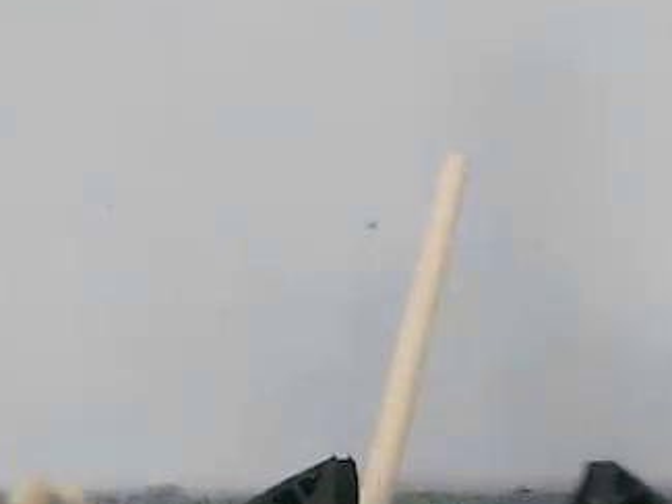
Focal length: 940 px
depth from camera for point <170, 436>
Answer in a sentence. Looking through the camera, point <170, 436> is about 15.1 in away.
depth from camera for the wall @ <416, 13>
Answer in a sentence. Looking through the camera, the wall @ <416, 13> is about 10.5 in away.
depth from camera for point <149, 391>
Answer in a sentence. Looking through the camera, point <149, 391> is about 14.4 in away.
